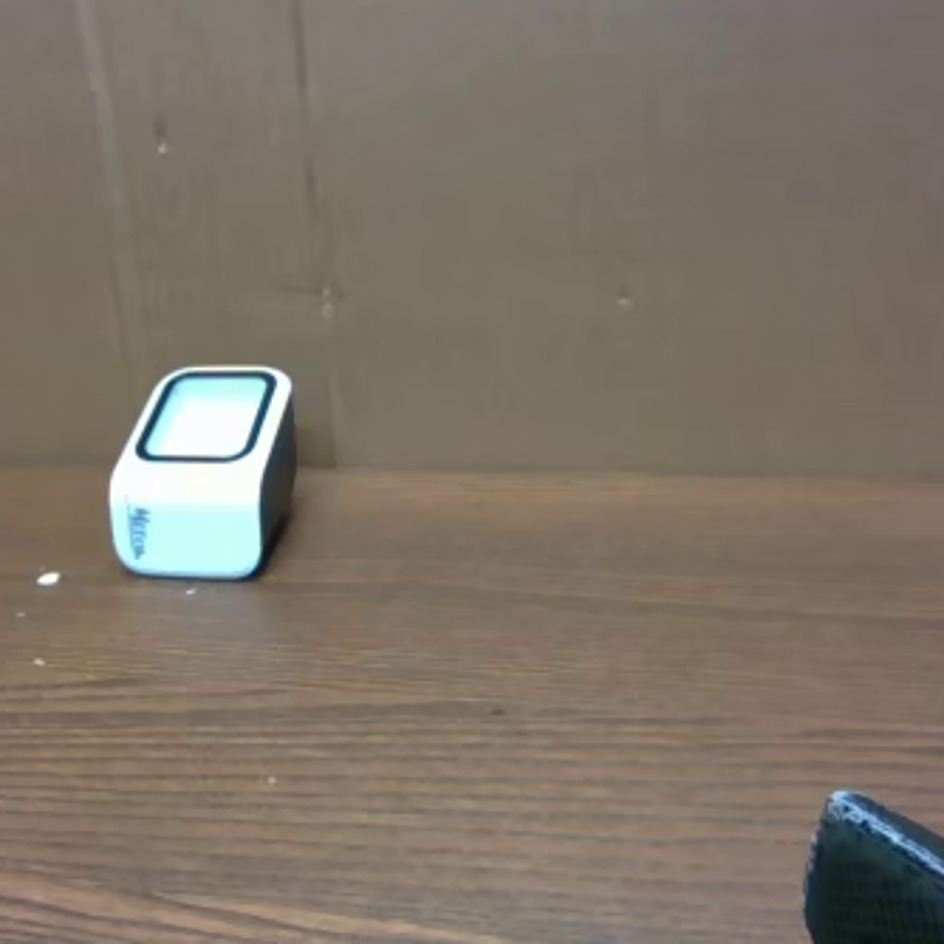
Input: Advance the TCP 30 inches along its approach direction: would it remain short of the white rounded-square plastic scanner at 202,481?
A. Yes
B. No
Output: B.
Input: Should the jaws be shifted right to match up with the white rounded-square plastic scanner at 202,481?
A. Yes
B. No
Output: B.
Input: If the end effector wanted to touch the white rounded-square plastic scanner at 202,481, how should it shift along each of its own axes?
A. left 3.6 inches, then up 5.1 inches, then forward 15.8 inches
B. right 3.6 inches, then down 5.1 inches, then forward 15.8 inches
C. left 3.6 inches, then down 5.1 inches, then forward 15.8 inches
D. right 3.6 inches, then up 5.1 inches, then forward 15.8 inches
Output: C.
